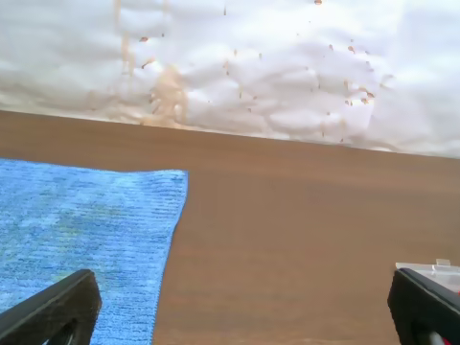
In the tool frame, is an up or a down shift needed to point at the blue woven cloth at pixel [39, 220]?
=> down
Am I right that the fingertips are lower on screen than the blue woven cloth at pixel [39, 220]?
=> yes
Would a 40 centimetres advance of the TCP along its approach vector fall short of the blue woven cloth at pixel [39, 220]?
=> no
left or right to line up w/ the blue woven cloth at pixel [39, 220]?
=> left
